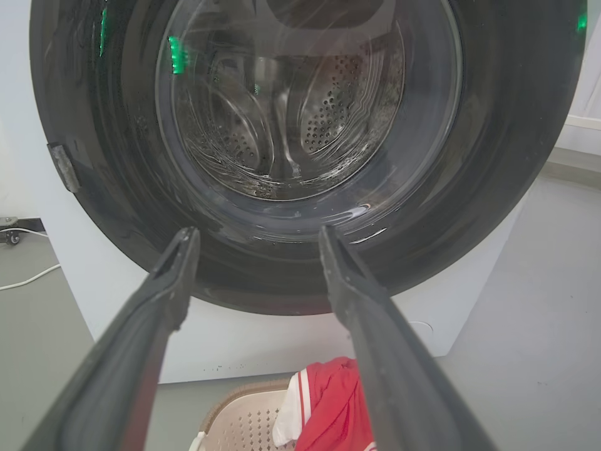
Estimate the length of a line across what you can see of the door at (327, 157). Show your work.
Real size ≈ 49.1 cm
Edge pixels: (51, 157), (546, 157)
Size in the image = 546 - 51 = 495 px
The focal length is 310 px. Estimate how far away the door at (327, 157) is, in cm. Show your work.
Distance from the camera = focal length · real size / size in the image = 310 · 49.1 / 495 = 30.7 cm
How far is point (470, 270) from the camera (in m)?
0.452
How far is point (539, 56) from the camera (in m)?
0.265
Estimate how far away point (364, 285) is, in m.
0.071
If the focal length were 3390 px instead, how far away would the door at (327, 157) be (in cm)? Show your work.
Distance from the camera = focal length · real size / size in the image = 3390 · 49.1 / 495 = 336.3 cm
